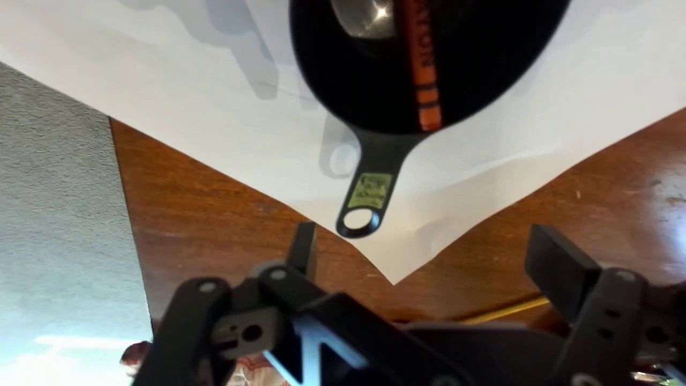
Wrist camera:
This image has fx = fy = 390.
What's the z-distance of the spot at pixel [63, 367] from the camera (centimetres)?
about 238.7 cm
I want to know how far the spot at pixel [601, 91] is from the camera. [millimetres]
about 191 mm
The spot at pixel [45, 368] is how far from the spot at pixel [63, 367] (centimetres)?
about 10.0 cm
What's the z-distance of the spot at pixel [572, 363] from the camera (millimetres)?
about 74 mm
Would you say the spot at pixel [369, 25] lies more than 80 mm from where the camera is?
yes
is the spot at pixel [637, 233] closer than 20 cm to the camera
no
